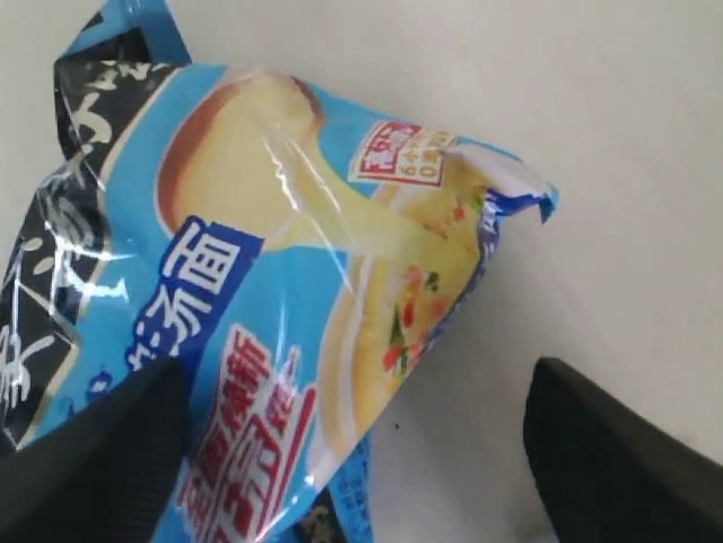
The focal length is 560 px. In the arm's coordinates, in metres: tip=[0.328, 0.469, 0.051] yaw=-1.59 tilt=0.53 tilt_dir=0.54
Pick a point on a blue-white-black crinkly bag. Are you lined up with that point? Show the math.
Blue-white-black crinkly bag: at (284, 284)
Going straight down, the gripper lands at: (357, 395)
Error right in the image ≈ -0.011 m
Error up in the image ≈ 0.024 m
Image right, in the arm's axes = (cos(yaw), sin(yaw)) = (cos(-1.59), sin(-1.59)) = (-0.019, -1.000)
Image up, in the arm's axes = (-sin(yaw), cos(yaw)) = (1.000, -0.019)
Move = error right * image right + error up * image up = -0.011 * (-0.019, -1.000) + 0.024 * (1.000, -0.019) = (0.024, 0.011) m
Target = tip + move = (0.328, 0.469) + (0.024, 0.011) = (0.352, 0.480) m
Distance to move = sqrt(0.024^2 + 0.011^2) = 0.026 m
Lined up (within 0.02 m)? 0.026 >= 0.02, so no
